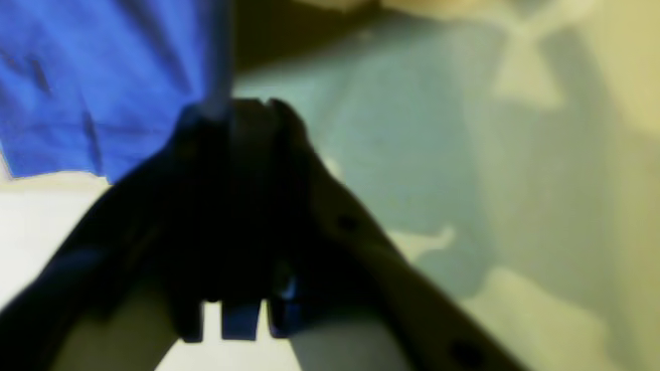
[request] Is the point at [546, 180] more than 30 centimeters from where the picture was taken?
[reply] No
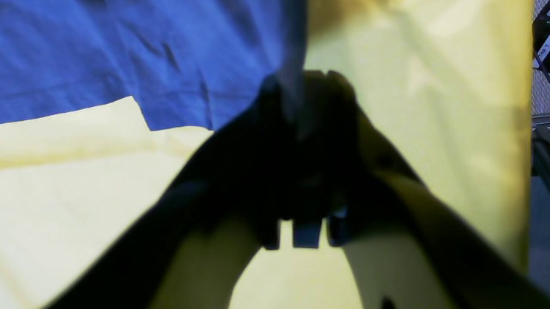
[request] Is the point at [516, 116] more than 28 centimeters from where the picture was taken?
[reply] No
